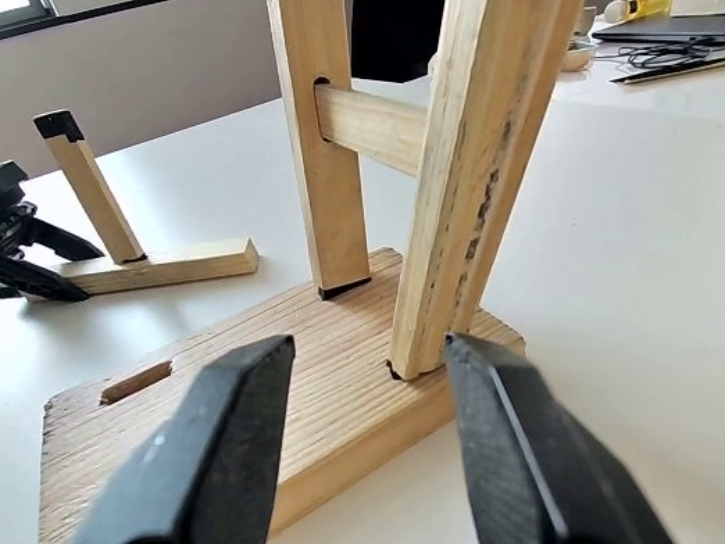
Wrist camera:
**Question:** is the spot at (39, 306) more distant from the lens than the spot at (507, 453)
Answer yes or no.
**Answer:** Yes.

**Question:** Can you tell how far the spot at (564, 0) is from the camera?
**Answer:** 111 mm.

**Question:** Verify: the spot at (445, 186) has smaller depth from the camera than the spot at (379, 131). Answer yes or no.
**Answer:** Yes.

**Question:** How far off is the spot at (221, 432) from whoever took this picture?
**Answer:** 62 mm.

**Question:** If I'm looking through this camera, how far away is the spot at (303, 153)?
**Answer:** 221 mm.

